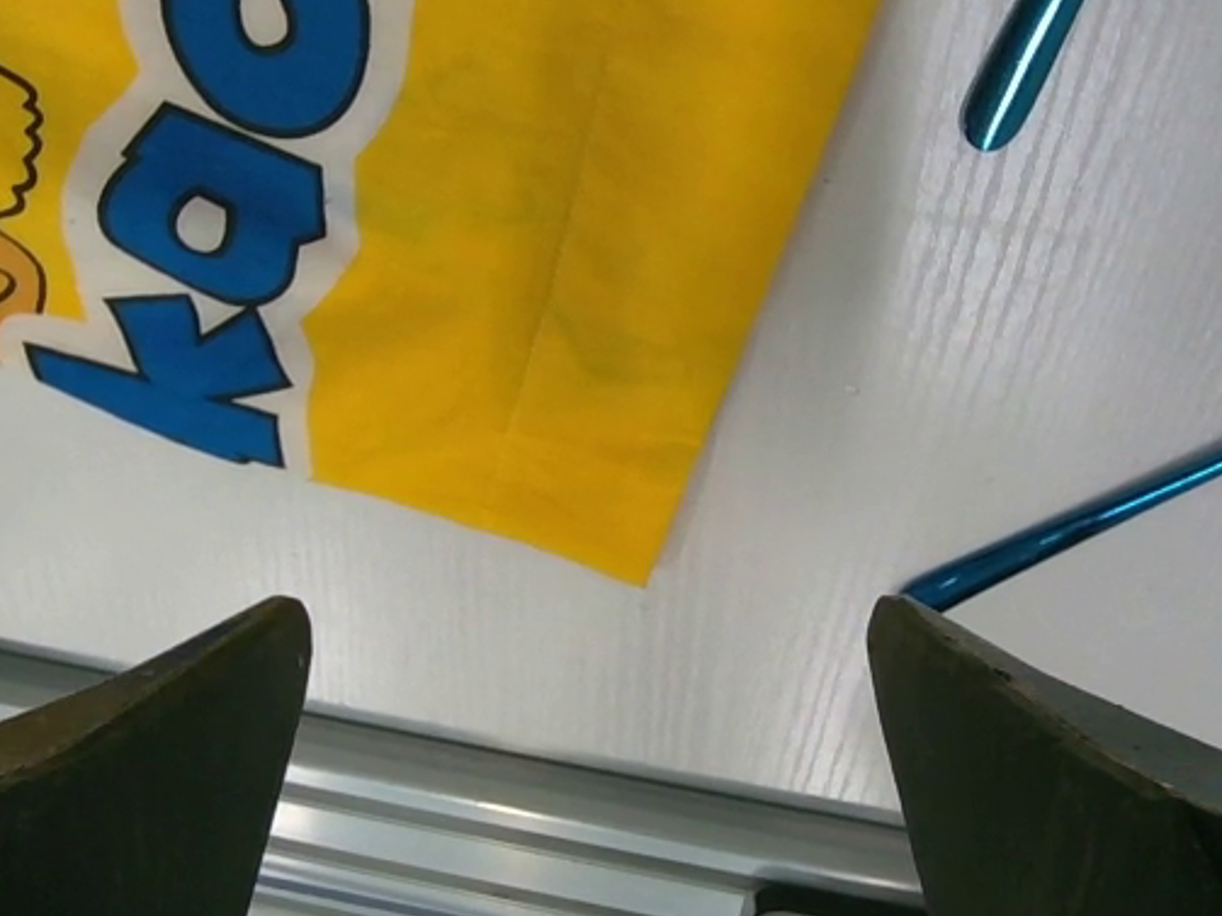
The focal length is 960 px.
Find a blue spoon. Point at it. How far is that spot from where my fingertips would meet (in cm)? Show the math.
Where the fingertips would meet: at (586, 609), depth ≈ 14.9 cm
Blue spoon: at (1016, 69), depth ≈ 17.0 cm
Ahead = object depth − fingertip depth = 17.0 − 14.9 = 2.1 cm
Right of the fingertips ≈ 7.7 cm
Down from the fingertips ≈ -9.4 cm
Straight-line distance = √(ahead² + right² + down²) = √(2.1² + 7.7² + (-9.4)²) = 12.3 cm
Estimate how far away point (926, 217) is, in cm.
18.8
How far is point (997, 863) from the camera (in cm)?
10.2
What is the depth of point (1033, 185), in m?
0.181
